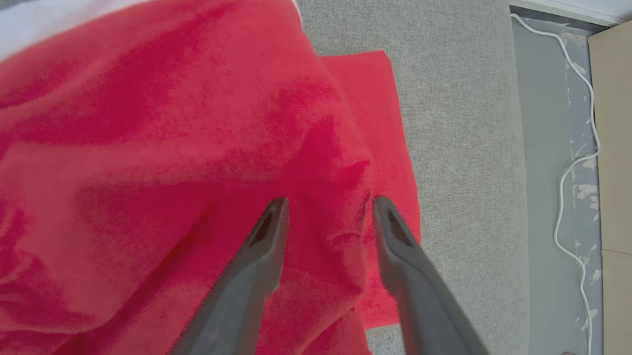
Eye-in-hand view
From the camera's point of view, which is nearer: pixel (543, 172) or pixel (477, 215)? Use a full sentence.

In the depth comparison of pixel (543, 172) and pixel (477, 215), the closer one is pixel (477, 215).

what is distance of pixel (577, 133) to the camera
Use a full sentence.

From the lens, pixel (577, 133) is about 24.6in away.

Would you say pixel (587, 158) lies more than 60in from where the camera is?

no

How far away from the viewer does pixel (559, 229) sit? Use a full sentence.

Relative to the camera, pixel (559, 229) sits at a depth of 24.2in.

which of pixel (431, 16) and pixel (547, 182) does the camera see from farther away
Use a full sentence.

Of pixel (431, 16) and pixel (547, 182), the more remote from the camera is pixel (547, 182).

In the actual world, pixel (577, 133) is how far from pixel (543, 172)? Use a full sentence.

A straight line from pixel (577, 133) to pixel (543, 172) would be 5.5in long.

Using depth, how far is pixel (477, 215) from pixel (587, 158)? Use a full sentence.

Pixel (587, 158) lies at a distance from pixel (477, 215) of about 24.8in.

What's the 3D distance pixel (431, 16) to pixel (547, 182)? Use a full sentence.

The segment joining pixel (431, 16) and pixel (547, 182) has a length of 22.3in.

